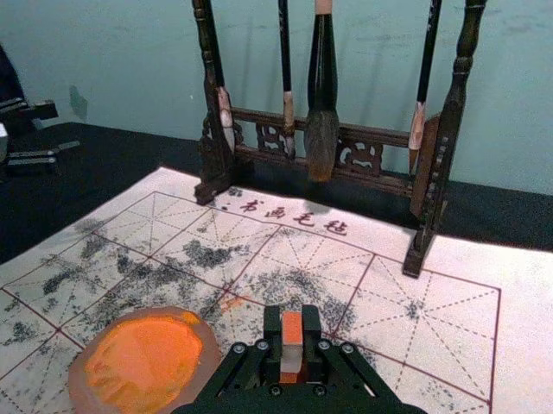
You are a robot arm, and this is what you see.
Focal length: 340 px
1. Is it the orange-ended block located at <291, 323> or the surface at <60, 87> that's closer to the camera?
The orange-ended block located at <291, 323>
2. The surface at <277, 218> is how far from the camera?
Approx. 37.4 centimeters
3. Guess how far the surface at <219, 251> is from the lens.
Approx. 34.2 centimeters
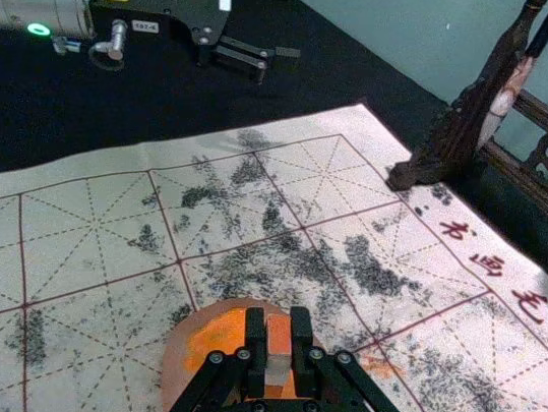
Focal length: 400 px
4. Is it the small orange-ended block located at <280, 334> or the surface at <2, 271> that's closer to the camera?
The small orange-ended block located at <280, 334>
5. The surface at <99, 18> is how far from the camera?
Approx. 26.7 centimeters
6. Guess how far the surface at <127, 283> is from the lens.
Approx. 26.4 centimeters
